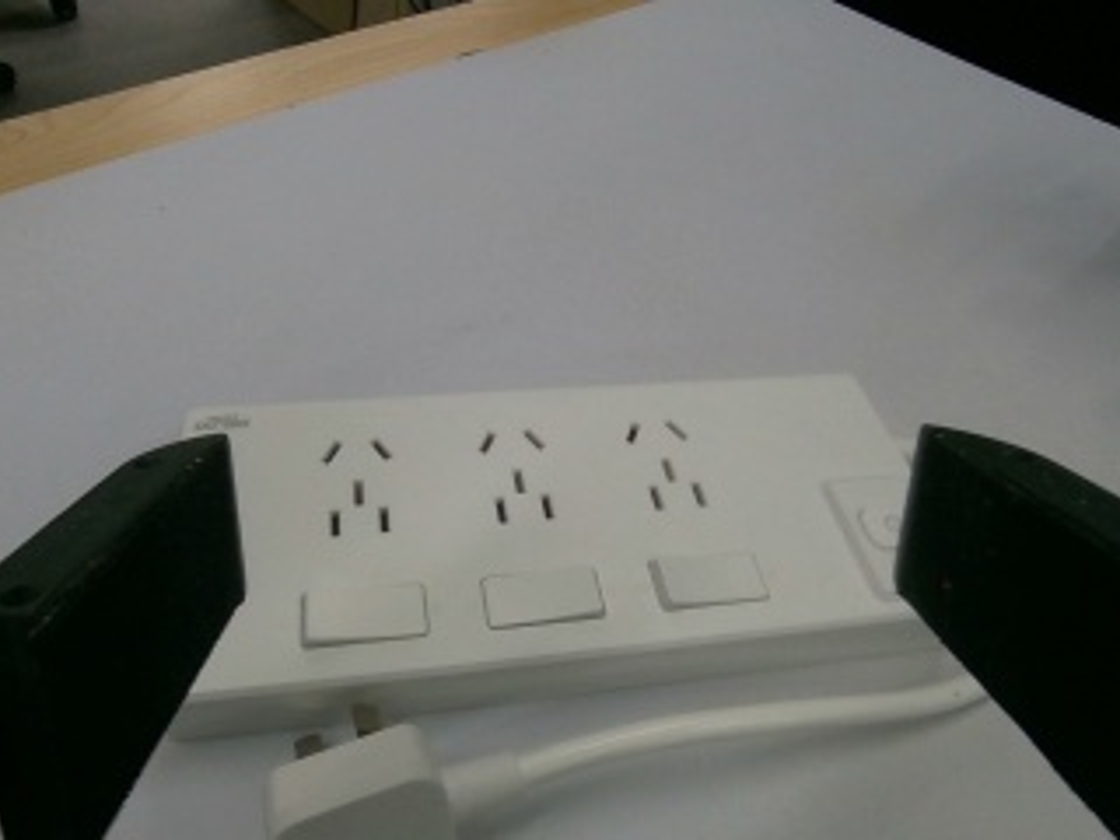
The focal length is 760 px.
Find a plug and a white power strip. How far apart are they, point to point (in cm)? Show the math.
Plug: at (358, 792), depth: about 14.6 cm
White power strip: at (533, 544), depth: about 19.8 cm
Offset in the image plane: about 5.4 cm
Depth offset = 19.8 - 14.6 = 5.2 cm
Straight-line distance = sqrt(offset in the image plane^2 + depth offset^2) = sqrt(5.4^2 + 5.2^2) = 7.5 cm
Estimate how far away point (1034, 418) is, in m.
0.28
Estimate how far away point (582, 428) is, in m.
0.23
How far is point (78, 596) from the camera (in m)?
0.07
